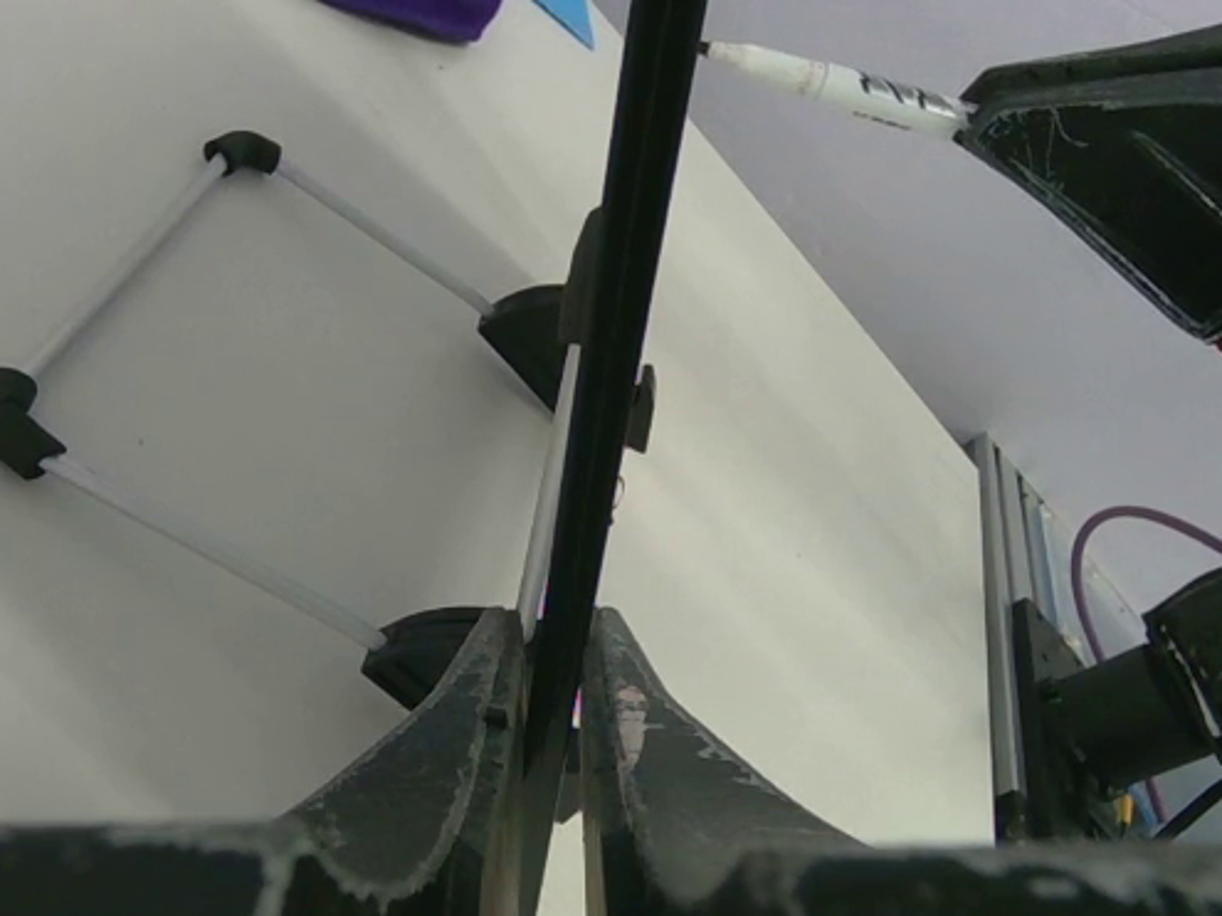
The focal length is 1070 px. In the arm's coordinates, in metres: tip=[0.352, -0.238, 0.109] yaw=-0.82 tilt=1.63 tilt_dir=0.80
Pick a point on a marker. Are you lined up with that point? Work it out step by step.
Marker: pixel (909, 109)
Going straight down, the gripper lands at: (212, 875)
Offset right in the image ≈ 0.067 m
Offset up in the image ≈ 0.159 m
Image right, in the arm's axes = (cos(yaw), sin(yaw)) = (cos(-0.82), sin(-0.82)) = (0.682, -0.731)
Image up, in the arm's axes = (-sin(yaw), cos(yaw)) = (0.731, 0.682)
Move = offset right × image right + offset up × image up = 0.067 × (0.682, -0.731) + 0.159 × (0.731, 0.682) = (0.162, 0.059) m
New position = tip + move = (0.352, -0.238) + (0.162, 0.059) = (0.514, -0.179) m
Distance to move = √(0.162² + 0.059²) = 0.172 m
Lined up (within 0.02 m)? 0.172 ≥ 0.02, so no
